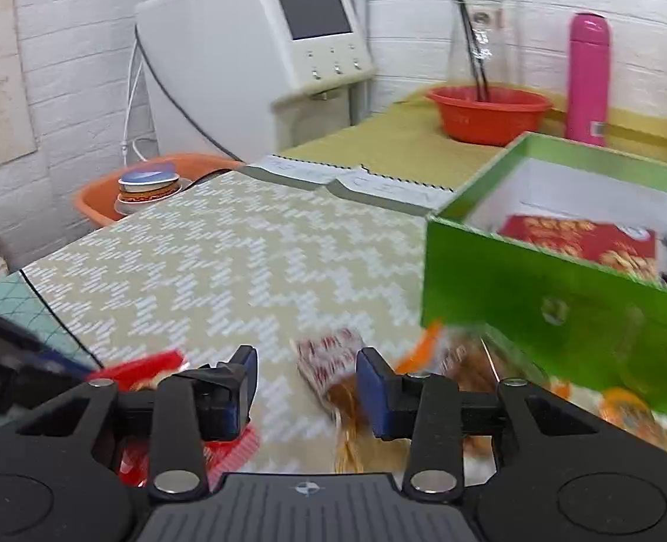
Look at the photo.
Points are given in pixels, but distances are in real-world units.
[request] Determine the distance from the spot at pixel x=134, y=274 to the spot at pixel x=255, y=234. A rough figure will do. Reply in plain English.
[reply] Best guess: 11 cm.
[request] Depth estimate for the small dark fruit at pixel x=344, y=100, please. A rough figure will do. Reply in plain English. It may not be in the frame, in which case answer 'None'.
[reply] None
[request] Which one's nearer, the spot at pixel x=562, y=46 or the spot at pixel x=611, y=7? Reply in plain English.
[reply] I'd say the spot at pixel x=611, y=7.
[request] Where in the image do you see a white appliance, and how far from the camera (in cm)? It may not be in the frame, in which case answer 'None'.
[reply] x=259, y=47, 62 cm
